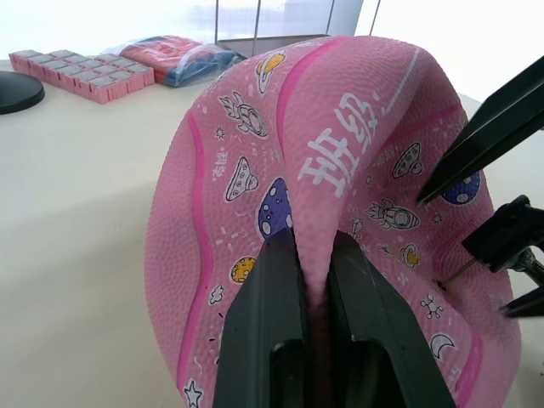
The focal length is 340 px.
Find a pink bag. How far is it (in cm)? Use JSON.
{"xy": [320, 136], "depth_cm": 7.5}
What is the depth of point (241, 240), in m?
0.116
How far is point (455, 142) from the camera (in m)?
0.125
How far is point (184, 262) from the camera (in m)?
0.123
